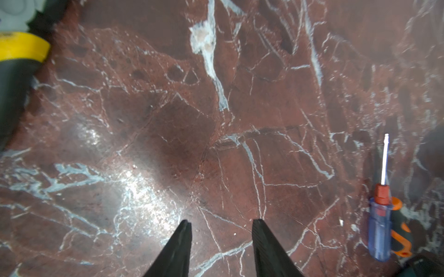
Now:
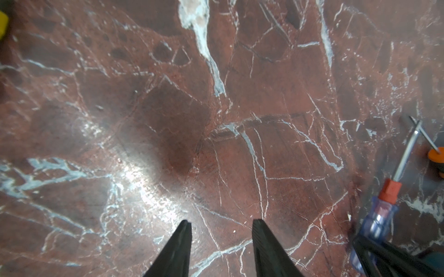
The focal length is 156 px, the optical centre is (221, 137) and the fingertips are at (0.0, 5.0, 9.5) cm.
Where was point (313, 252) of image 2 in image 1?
[308, 256]
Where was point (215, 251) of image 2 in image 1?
[217, 253]
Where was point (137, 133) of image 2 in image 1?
[150, 142]
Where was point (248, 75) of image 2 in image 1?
[248, 93]
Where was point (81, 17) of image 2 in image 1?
[109, 45]
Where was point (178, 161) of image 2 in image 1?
[186, 168]
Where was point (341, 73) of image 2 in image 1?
[329, 92]
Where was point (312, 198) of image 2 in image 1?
[307, 203]
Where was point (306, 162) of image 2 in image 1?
[300, 170]
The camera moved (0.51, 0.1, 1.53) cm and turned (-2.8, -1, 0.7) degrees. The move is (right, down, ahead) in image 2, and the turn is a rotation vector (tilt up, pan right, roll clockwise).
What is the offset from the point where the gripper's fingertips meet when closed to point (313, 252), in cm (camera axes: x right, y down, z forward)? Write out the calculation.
Same point in image 1: (308, 256)
Lens distortion: small
Without the rotation = (308, 256) rotated by (2.8, 1, -0.7) degrees = (310, 244)
Parallax in y = 244 - 252 = -8 px, too small to triangulate
Estimated depth ~ 17.7 cm
Right of the camera ~ 10.5 cm
Down from the camera ~ 12.3 cm
Offset = (right, down, depth) - fingertips = (10.5, 12.3, 17.7) - (0.0, 5.0, 9.5) = (10.5, 7.3, 8.2) cm
If I closed now, would that point be between the fingertips? no
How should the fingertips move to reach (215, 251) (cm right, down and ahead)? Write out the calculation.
Same point in image 1: (217, 253)
Lens distortion: small
Without the rotation = (217, 253) rotated by (2.8, 1, -0.7) degrees = (221, 242)
Parallax in y = 242 - 251 = -9 px, too small to triangulate
Estimated depth ~ 14.3 cm
Right of the camera ~ -0.5 cm
Down from the camera ~ 9.8 cm
Offset = (right, down, depth) - fingertips = (-0.5, 9.8, 14.3) - (0.0, 5.0, 9.5) = (-0.5, 4.8, 4.8) cm
If I closed now, would that point be between the fingertips? no
